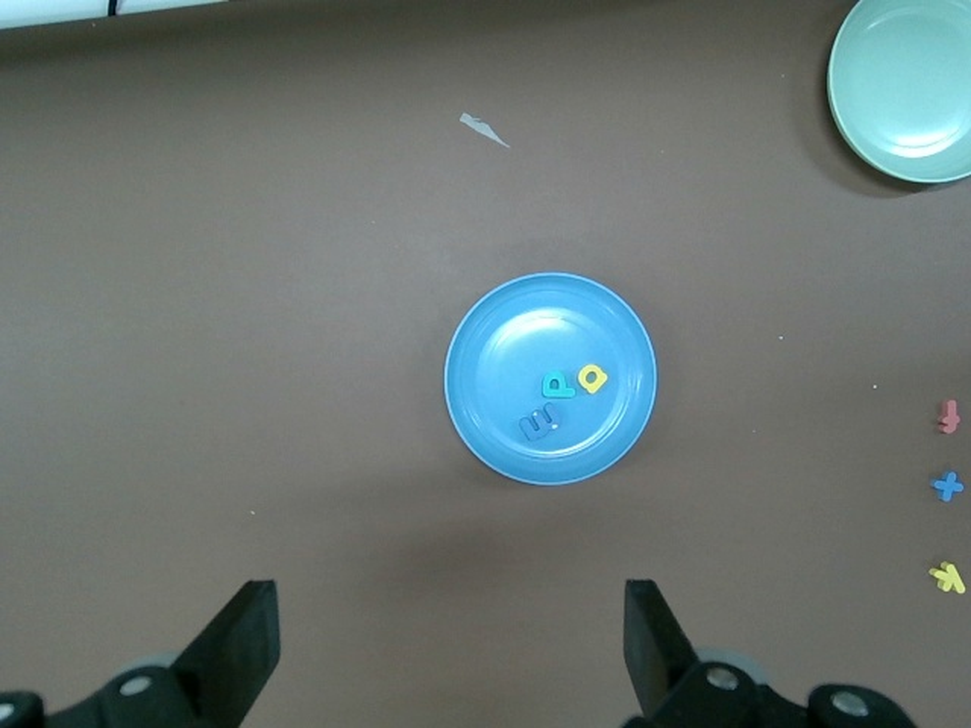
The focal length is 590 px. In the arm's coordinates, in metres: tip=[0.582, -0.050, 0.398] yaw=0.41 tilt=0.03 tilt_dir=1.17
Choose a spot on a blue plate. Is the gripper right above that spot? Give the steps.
Blue plate: pixel (521, 349)
Spot straight below the gripper: (472, 408)
Gap right in the image ≈ 0.047 m
Gap up in the image ≈ 0.054 m
Image right, in the arm's axes = (cos(yaw), sin(yaw)) = (cos(0.41), sin(0.41)) = (0.917, 0.399)
Image up, in the arm's axes = (-sin(yaw), cos(yaw)) = (-0.399, 0.917)
Move = gap right × image right + gap up × image up = 0.047 × (0.917, 0.399) + 0.054 × (-0.399, 0.917) = (0.022, 0.068) m
Goal = tip + move = (0.582, -0.050) + (0.022, 0.068) = (0.604, 0.018) m
Length of the move = √(0.022² + 0.068²) = 0.071 m
Lined up (within 0.02 m)? 0.071 ≥ 0.02, so no
